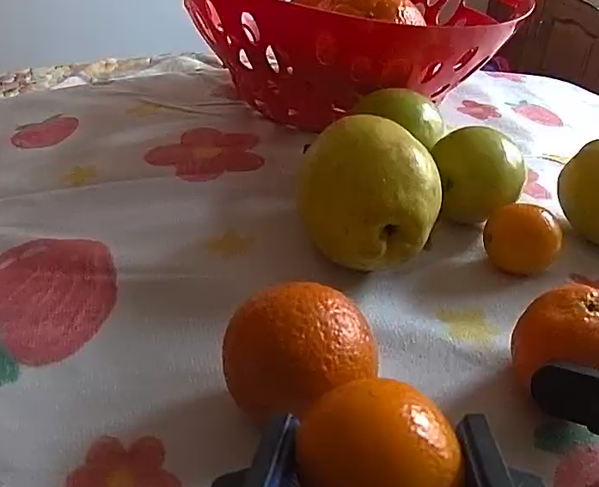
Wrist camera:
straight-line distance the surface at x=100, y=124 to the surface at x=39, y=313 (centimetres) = 18
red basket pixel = x=302, y=68
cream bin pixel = Not found
